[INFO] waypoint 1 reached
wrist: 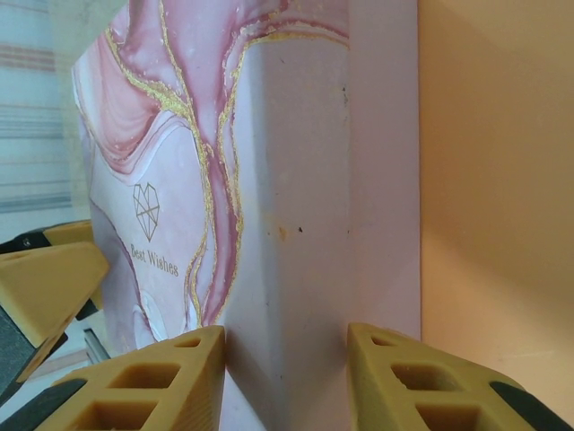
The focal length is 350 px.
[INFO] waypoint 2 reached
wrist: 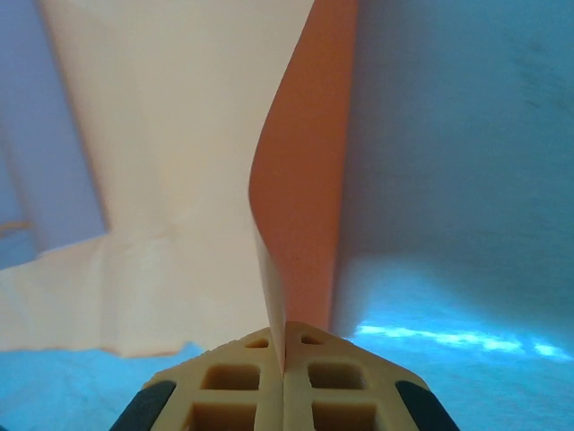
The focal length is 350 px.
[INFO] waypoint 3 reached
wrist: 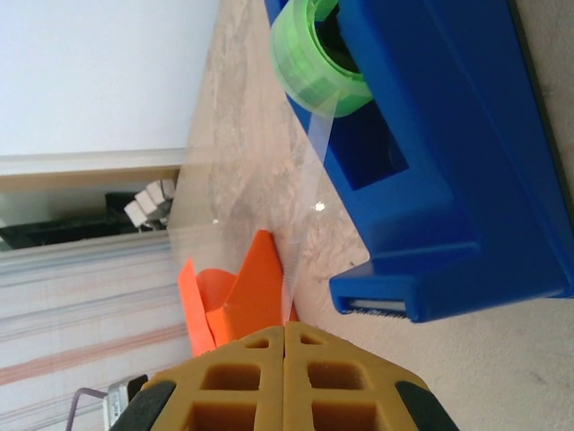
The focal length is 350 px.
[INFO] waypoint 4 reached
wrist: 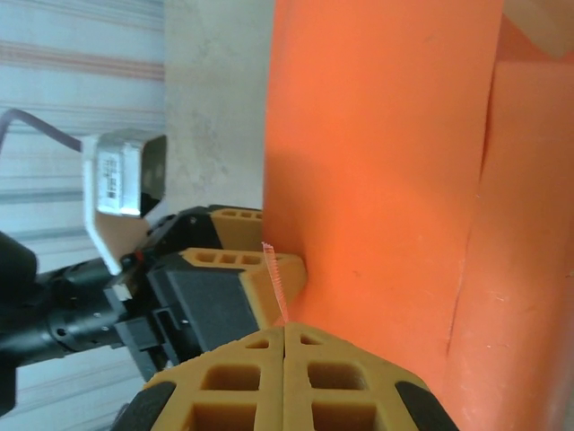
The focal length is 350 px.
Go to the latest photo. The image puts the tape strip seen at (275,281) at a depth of 174 millimeters.
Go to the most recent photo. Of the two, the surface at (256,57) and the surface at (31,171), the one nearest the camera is the surface at (256,57).
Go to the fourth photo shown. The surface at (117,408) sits 784 millimeters from the camera.
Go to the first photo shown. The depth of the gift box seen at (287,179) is 73 millimeters.
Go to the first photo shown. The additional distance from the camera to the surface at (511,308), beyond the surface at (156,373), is 31 millimeters.
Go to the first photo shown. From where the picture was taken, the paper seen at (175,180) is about 104 millimeters away.
